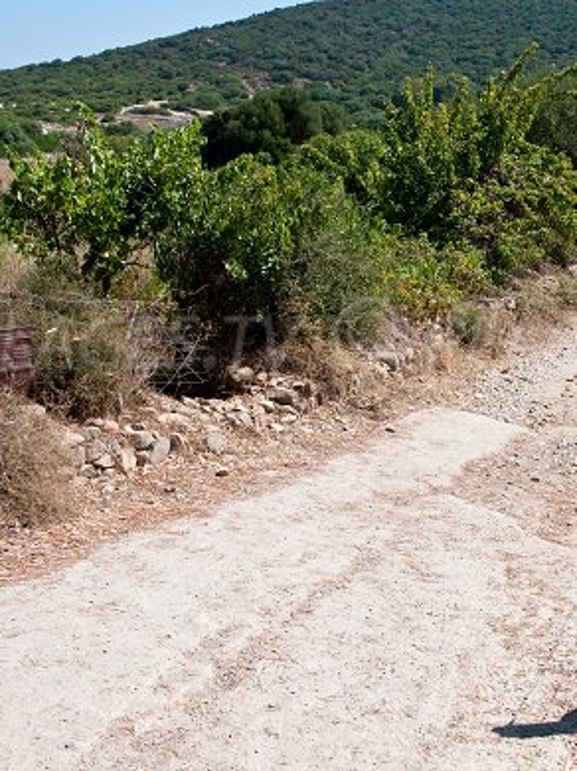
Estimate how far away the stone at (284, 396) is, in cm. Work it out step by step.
Opposite edges: (266, 392), (299, 400)
Real size: about 34.4 cm
Size in the image = sqrt((299 - 266)^2 + (400 - 392)^2) = 34 px
Focal length: about 910 px
Depth = focal length * real size / size in the image = 910 * 34.4 / 34 = 920.7 cm
